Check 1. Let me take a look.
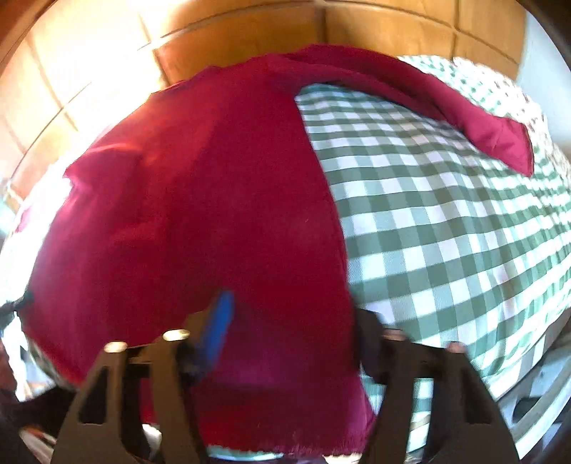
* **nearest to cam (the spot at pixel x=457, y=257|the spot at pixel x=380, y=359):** The spot at pixel x=380, y=359
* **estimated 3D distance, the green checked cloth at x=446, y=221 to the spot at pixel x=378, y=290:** 7.1 cm
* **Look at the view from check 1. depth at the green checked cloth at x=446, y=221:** 12.0 cm
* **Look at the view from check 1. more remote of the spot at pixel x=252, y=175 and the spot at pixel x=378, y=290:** The spot at pixel x=252, y=175
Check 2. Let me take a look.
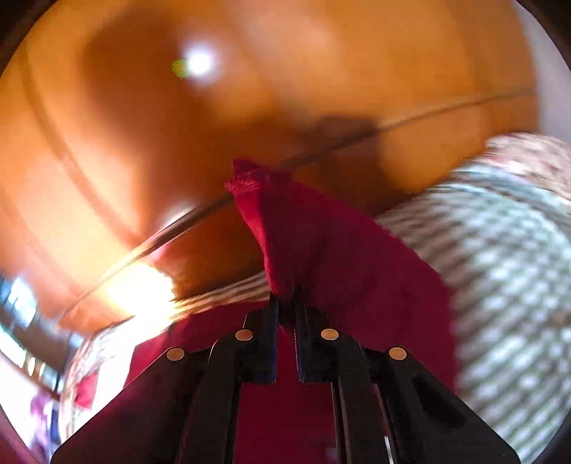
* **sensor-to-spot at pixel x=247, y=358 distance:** 7.2 cm
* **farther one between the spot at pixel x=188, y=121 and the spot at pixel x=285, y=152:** The spot at pixel x=285, y=152
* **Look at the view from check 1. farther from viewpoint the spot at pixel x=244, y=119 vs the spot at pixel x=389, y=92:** The spot at pixel x=389, y=92
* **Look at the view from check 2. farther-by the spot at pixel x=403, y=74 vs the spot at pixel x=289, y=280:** 14.1 cm
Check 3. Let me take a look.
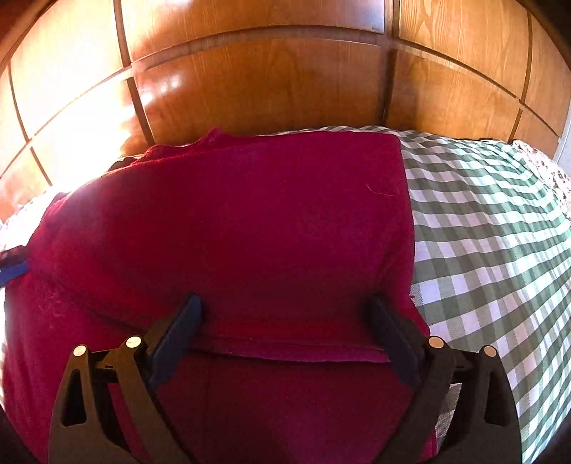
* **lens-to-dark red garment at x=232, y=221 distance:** 14.1 cm
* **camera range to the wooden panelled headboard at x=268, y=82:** 25.2 cm
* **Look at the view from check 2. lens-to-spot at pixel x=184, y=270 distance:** 45.0 cm
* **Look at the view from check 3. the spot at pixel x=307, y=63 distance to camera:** 23.1 cm
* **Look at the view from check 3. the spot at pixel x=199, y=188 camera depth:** 15.3 cm
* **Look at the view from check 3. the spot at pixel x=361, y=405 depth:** 8.6 cm
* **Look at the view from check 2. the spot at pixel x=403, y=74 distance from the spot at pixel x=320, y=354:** 42.0 cm
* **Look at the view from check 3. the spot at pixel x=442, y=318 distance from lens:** 12.1 cm
